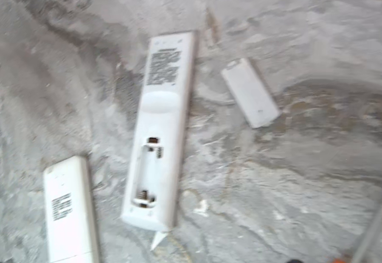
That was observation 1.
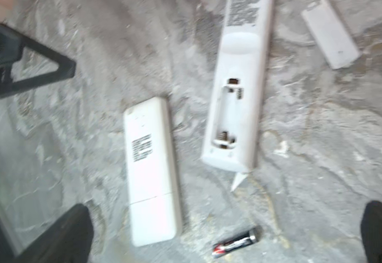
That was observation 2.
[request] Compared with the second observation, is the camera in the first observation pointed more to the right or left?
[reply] right
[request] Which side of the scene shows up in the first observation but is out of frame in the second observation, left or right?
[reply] right
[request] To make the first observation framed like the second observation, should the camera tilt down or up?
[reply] down
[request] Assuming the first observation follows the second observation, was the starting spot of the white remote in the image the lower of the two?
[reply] no
